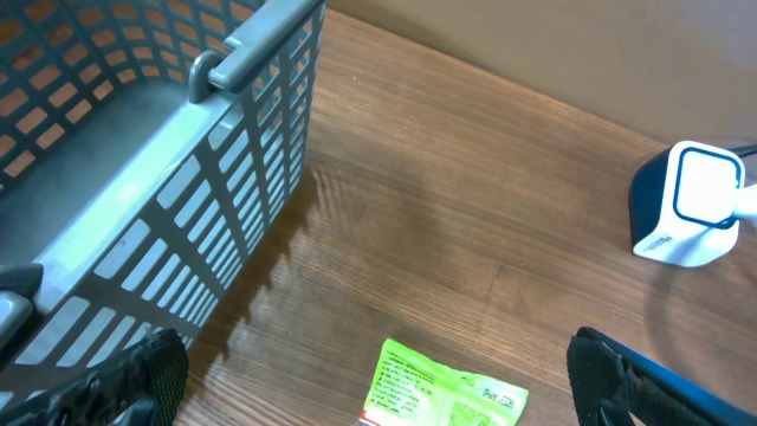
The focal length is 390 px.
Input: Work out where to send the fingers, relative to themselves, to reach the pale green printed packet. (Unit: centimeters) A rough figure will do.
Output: 4 centimetres to the right, 22 centimetres down and 17 centimetres forward, relative to the hand.
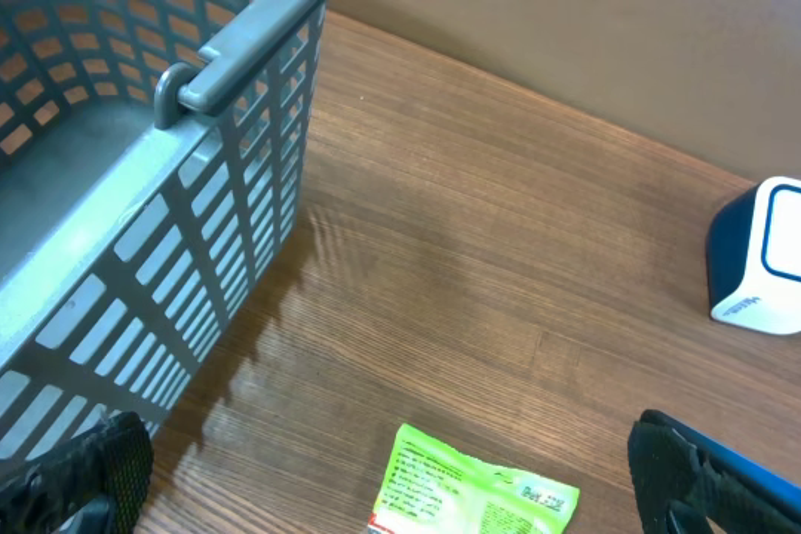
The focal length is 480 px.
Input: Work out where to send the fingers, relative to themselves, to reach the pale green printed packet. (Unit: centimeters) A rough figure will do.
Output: 4 centimetres to the right, 22 centimetres down and 17 centimetres forward, relative to the hand.
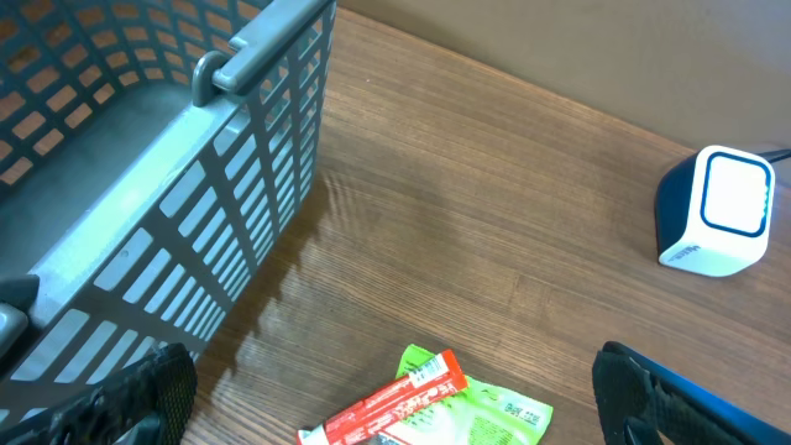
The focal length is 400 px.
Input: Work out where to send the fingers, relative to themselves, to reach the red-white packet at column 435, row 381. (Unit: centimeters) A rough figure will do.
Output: 3 centimetres to the right, 20 centimetres down and 18 centimetres forward, relative to the hand.
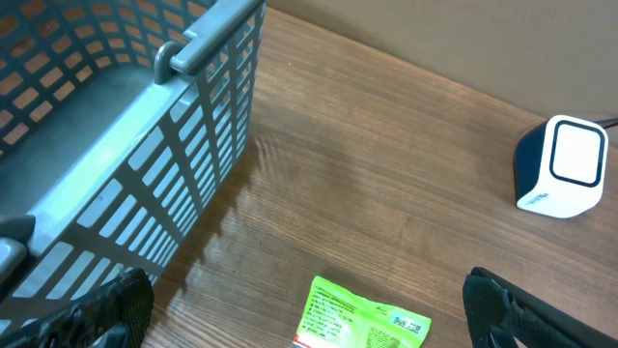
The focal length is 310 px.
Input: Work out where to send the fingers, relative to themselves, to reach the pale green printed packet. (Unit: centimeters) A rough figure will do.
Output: 4 centimetres to the right, 22 centimetres down and 17 centimetres forward, relative to the hand.
